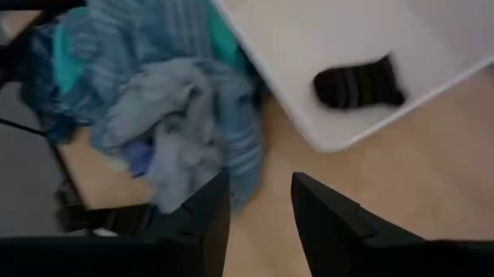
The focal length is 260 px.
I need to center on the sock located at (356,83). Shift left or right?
Right.
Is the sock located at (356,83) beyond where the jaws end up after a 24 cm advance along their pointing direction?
Yep.
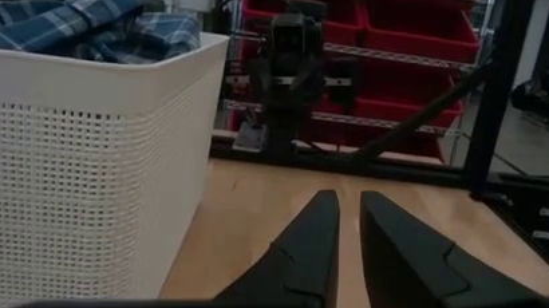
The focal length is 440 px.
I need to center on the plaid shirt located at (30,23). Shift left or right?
Left.
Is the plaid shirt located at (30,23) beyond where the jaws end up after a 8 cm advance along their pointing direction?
Yep.
